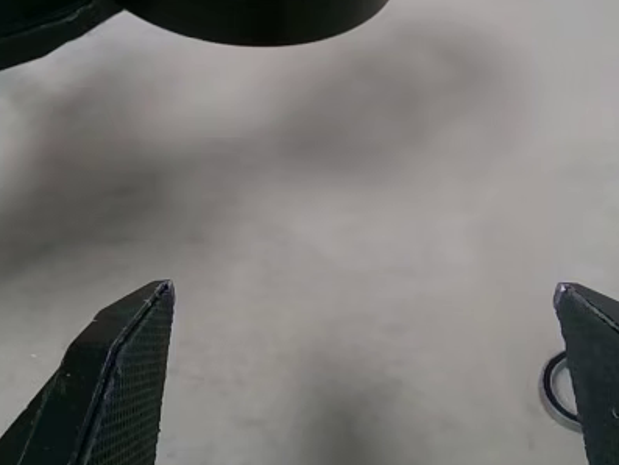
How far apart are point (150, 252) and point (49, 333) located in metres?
0.035

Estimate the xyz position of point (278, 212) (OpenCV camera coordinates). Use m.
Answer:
(-0.009, -0.006, 0.182)

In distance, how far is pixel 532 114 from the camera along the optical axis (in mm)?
195

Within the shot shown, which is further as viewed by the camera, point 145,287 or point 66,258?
point 66,258

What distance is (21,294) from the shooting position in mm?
167

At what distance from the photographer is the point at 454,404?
0.451ft

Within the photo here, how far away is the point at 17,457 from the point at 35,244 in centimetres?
12.5

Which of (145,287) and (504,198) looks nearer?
(145,287)

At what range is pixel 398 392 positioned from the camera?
14.1cm

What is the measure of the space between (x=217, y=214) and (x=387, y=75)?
8.1 centimetres

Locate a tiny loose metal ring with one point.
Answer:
(557,389)

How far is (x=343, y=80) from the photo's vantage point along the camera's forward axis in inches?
8.54

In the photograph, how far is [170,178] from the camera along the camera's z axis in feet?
0.635

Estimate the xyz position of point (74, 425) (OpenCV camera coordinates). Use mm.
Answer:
(-26, 21, 67)

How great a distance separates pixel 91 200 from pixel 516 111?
0.138 meters

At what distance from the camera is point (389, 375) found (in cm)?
14.4

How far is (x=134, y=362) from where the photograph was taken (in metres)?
0.082

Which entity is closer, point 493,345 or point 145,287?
point 145,287
